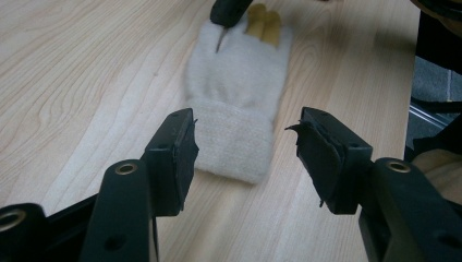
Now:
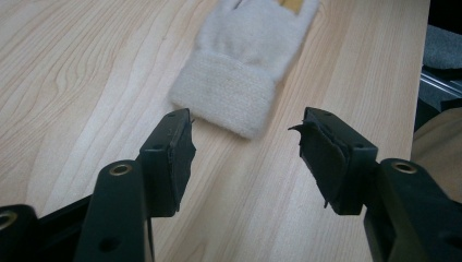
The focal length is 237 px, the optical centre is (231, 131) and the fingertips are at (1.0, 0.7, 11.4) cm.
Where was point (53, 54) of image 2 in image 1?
[40, 85]
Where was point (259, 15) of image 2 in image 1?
[245, 56]
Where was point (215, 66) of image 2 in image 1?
[211, 114]
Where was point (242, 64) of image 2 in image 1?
[238, 109]
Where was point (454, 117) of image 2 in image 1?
[438, 155]
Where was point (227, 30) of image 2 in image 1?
[216, 75]
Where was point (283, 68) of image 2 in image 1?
[275, 104]
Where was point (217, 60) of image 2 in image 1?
[212, 108]
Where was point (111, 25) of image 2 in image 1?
[103, 58]
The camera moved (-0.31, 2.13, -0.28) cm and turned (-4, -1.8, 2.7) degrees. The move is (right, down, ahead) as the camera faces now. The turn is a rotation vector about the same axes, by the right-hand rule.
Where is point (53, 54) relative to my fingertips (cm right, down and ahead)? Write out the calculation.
Match in image 1: (40, 85)
Lens distortion: small
Without the rotation = (40, 85) rotated by (4, 1.8, -2.7) degrees = (47, 78)
Shift in y = 78 - 54 = 24 px
Pixels from centre = 78 - 131 = -53 px
Depth = (focal length × move down - pixels from centre × move ahead) / shift = (237 × 2.13 - (-53) × (-0.28)) / 24 = (504.81 - 14.84) / 24 = 489.97 / 24 = 20.4 cm
Right of the camera = (x - centre x) × depth / focal length = (53 - 231) × 20.4 / 237 = -15.3 cm
Down from the camera = (y - centre y) × depth / focal length = (54 - 131) × 20.4 / 237 = -6.6 cm
From the fingertips = (right, down, depth) - fingertips = (-15.3, -6.6, 20.4) - (1.0, 0.7, 11.4) = (-16.3, -7.3, 9.0) cm
If I closed now, would that point be between the fingertips? no
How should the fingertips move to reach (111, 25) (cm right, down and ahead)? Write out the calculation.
Match in image 1: (103, 58)
Lens distortion: small
Without the rotation = (103, 58) rotated by (4, 1.8, -2.7) degrees = (106, 47)
Shift in y = 47 - 25 = 22 px
Pixels from centre = 47 - 131 = -84 px
Depth = (focal length × move down - pixels from centre × move ahead) / shift = (237 × 2.13 - (-84) × (-0.28)) / 22 = (504.81 - 23.52) / 22 = 481.29 / 22 = 21.9 cm
Right of the camera = (x - centre x) × depth / focal length = (111 - 231) × 21.9 / 237 = -11.1 cm
Down from the camera = (y - centre y) × depth / focal length = (25 - 131) × 21.9 / 237 = -9.8 cm
From the fingertips = (right, down, depth) - fingertips = (-11.1, -9.8, 21.9) - (1.0, 0.7, 11.4) = (-12.1, -10.5, 10.5) cm
If I closed now, would that point be between the fingertips? no
